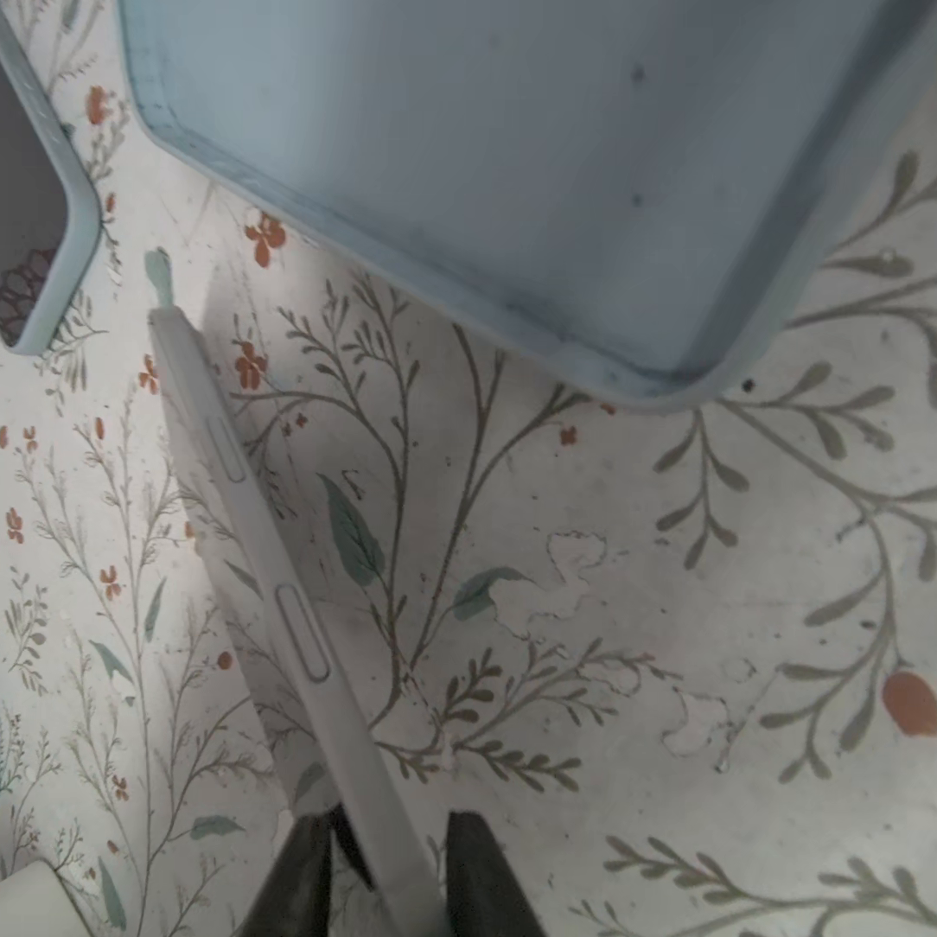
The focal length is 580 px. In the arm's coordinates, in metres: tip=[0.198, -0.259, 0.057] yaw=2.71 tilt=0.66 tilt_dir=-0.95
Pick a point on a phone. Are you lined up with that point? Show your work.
Phone: at (7, 175)
Spot straight below the gripper: (518, 710)
Error right in the picture ≈ -0.195 m
Error up in the picture ≈ 0.146 m
Picture right, in the arm's axes = (cos(yaw), sin(yaw)) = (cos(2.71), sin(2.71)) = (-0.908, 0.418)
Picture up, in the arm's axes = (-sin(yaw), cos(yaw)) = (-0.418, -0.908)
Move = error right × picture right + error up × picture up = -0.195 × (-0.908, 0.418) + 0.146 × (-0.418, -0.908) = (0.116, -0.214) m
Target = tip + move = (0.198, -0.259) + (0.116, -0.214) = (0.314, -0.473) m
Length of the move = √(0.116² + (-0.214)²) = 0.243 m
Lined up (within 0.02 m)? 0.243 ≥ 0.02, so no
